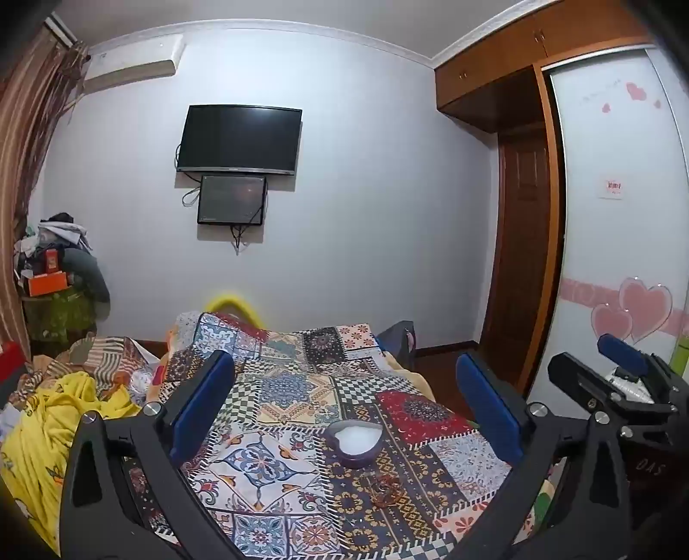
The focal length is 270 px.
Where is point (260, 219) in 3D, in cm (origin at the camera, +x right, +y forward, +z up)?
(-48.7, 143.8, 33.0)

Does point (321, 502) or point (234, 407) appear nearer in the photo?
point (321, 502)

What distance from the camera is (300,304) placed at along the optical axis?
167.1 cm

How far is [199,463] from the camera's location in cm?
28.6

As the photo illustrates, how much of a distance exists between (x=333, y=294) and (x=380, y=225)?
55.3cm

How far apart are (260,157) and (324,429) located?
1420 millimetres

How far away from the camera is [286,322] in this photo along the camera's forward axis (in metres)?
1.663

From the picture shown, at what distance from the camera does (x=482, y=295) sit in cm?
216.1

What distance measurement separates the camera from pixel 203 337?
28.15 inches

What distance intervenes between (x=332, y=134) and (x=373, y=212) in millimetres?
590

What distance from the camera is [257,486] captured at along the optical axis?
0.845 feet

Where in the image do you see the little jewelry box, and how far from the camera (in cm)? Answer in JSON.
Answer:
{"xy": [354, 444], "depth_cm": 37.6}

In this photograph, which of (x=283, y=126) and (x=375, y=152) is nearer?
(x=283, y=126)

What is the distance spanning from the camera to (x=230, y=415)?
41.8 cm

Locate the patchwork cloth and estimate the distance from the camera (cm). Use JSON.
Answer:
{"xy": [276, 431], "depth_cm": 41.3}

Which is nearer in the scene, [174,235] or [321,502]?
[321,502]

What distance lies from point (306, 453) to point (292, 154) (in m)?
1.487

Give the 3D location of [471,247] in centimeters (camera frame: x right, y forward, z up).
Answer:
(106.3, 204.8, 25.8)

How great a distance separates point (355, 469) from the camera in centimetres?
34.2
